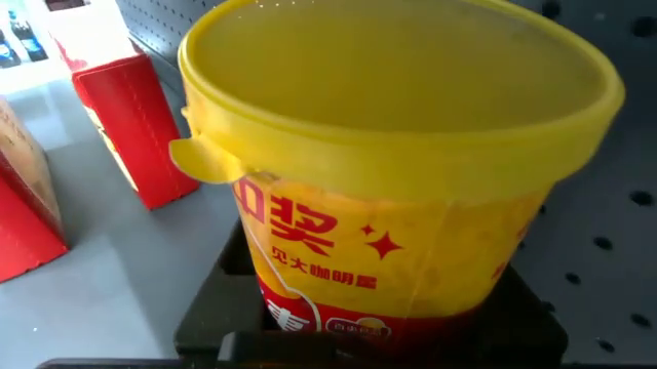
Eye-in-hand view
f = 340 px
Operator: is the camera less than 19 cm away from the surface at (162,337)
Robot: nope
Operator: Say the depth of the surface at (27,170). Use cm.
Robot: 30
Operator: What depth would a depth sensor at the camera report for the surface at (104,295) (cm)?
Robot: 29
